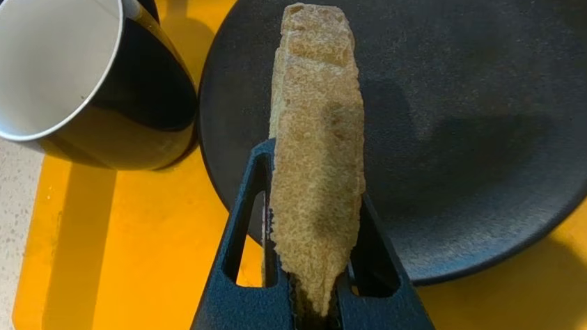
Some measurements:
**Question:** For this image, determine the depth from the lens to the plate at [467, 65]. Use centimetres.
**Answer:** About 22.1 centimetres.

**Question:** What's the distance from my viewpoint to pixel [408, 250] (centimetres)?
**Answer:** Roughly 20.1 centimetres from the viewpoint.

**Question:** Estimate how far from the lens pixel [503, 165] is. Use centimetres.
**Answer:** 20.4 centimetres, roughly.

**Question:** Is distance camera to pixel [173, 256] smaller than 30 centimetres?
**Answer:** yes

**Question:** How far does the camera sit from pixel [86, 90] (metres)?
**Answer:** I'd say 0.244 metres.

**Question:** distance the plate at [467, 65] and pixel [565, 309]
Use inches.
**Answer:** I'd say 4.5 inches.

